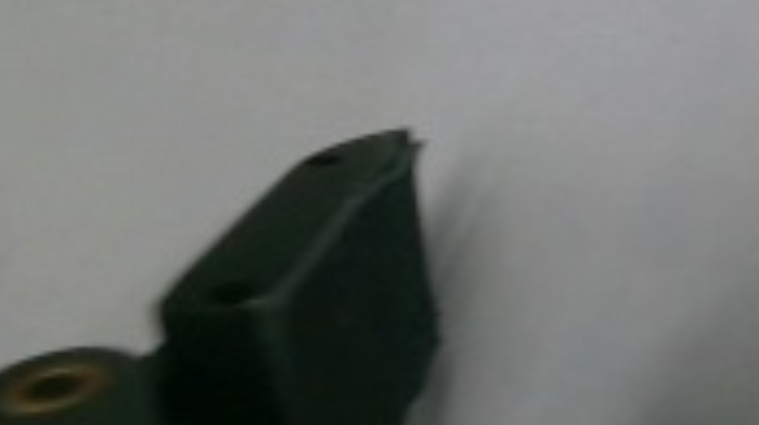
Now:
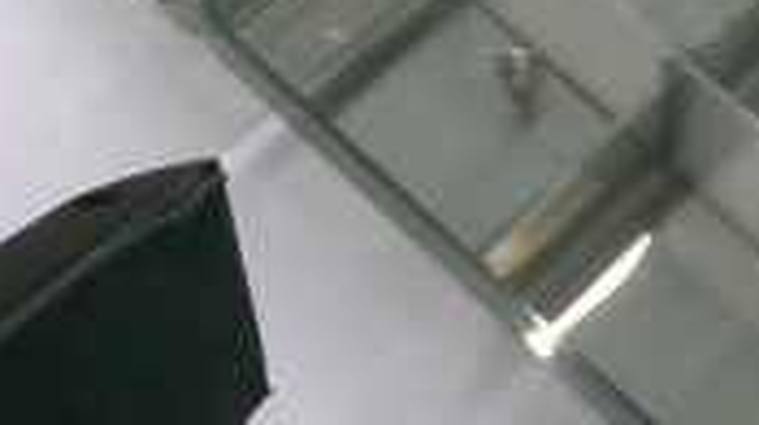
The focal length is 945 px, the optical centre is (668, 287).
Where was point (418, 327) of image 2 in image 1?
out of view
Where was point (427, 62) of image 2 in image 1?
out of view
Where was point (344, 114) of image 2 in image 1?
out of view
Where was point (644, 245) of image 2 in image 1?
out of view
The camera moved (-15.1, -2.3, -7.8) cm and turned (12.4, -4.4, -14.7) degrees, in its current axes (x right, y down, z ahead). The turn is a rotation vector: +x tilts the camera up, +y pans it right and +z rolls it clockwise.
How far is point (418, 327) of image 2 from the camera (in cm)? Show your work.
Match in image 1: out of view, so can't triangulate
Estimated depth ≈ 18.2 cm
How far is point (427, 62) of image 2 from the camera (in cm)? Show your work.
Match in image 1: out of view, so can't triangulate
Estimated depth ≈ 19.8 cm
